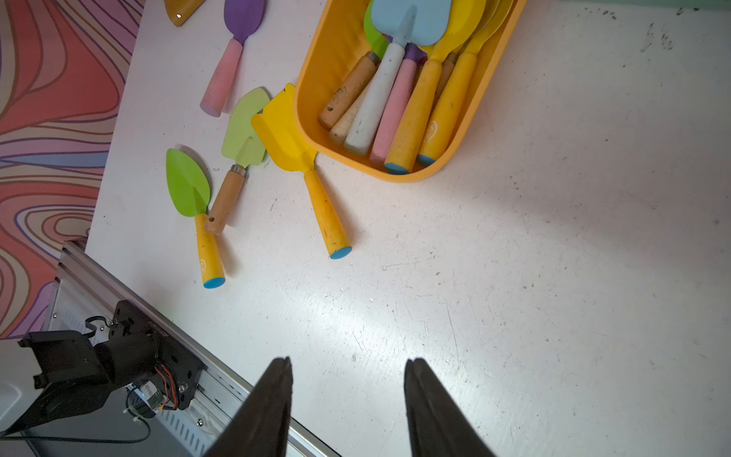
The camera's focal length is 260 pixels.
Q1. Please give the horizontal and the vertical move that line up the jaws with the shovel at 290,153. I need it in centimetres. Roughly is fine.
A1. Left by 8 centimetres, up by 2 centimetres.

Q2. How far should the end effector advance along its axis to be level with the shovel at 290,153, in centimetres? Roughly is fine.
A2. 27 centimetres.

